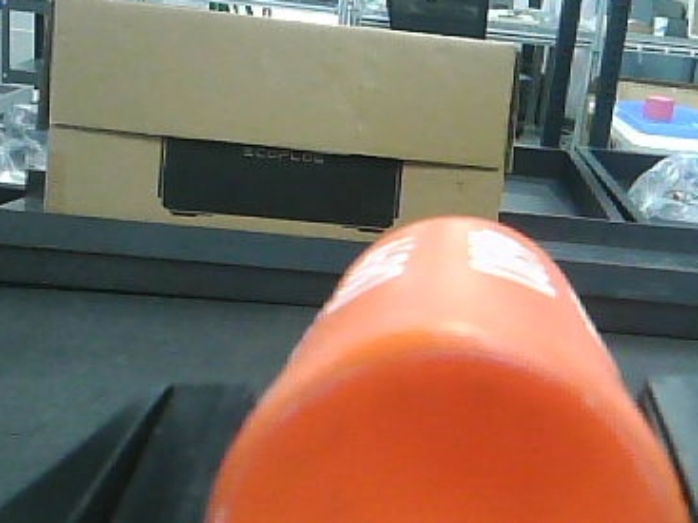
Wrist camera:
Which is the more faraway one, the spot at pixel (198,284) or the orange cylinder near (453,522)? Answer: spot at pixel (198,284)
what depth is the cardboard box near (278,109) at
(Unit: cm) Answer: 92.3
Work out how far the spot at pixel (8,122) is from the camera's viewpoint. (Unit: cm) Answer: 142.2
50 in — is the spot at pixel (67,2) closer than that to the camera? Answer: Yep
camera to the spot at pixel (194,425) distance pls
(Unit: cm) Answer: 10.3
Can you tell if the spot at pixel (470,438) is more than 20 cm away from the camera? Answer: Nope
